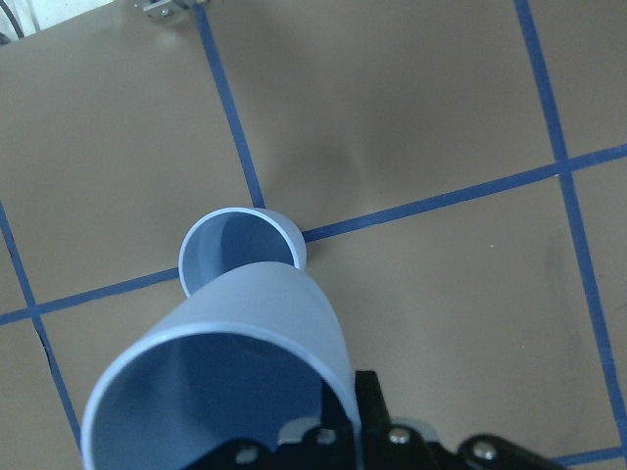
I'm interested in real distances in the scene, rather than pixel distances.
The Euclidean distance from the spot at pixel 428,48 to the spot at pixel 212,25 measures 17.7 cm.
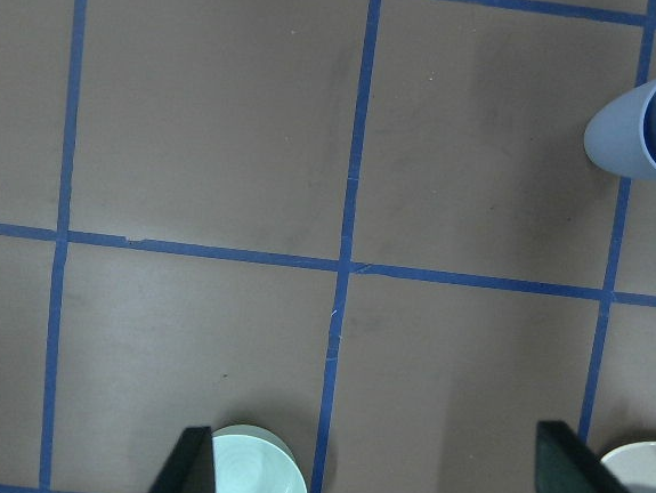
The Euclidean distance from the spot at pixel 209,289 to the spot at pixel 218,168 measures 10.6 cm.
